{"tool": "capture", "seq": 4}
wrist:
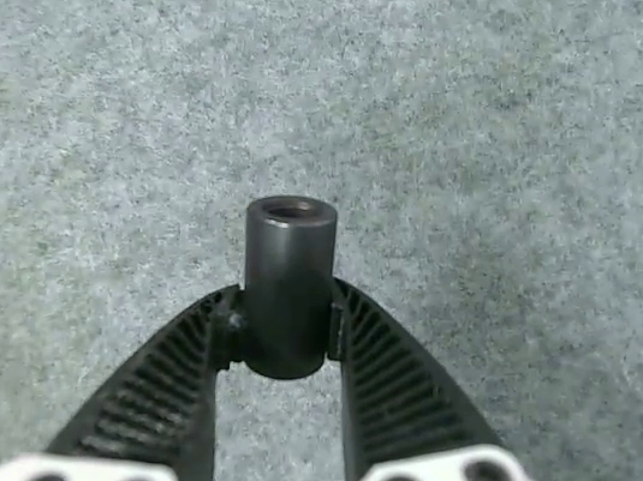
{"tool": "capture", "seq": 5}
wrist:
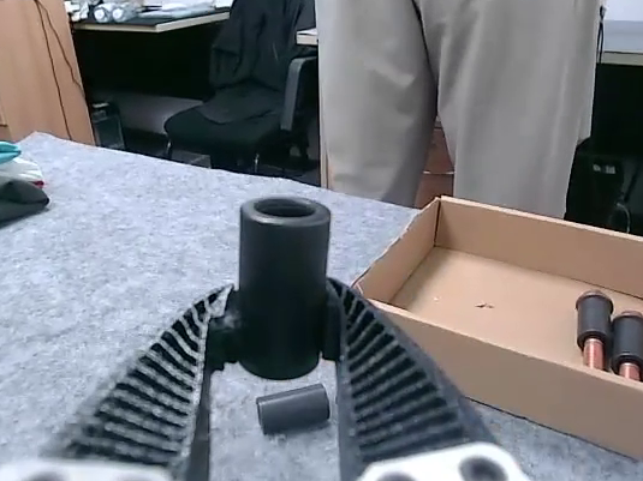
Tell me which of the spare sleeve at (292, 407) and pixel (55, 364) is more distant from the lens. pixel (55, 364)
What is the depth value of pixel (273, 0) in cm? 188.2 cm
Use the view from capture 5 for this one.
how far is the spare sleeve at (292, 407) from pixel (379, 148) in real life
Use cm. 50.0 cm
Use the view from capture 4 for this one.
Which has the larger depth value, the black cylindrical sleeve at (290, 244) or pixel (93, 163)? pixel (93, 163)
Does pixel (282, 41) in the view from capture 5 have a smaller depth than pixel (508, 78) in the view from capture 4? no
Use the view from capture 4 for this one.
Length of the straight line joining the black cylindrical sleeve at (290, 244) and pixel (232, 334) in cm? 2.6 cm
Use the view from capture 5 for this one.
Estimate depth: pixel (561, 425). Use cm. 26.0 cm
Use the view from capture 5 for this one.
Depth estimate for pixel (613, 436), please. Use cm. 24.6 cm
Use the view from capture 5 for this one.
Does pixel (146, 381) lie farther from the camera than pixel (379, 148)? no
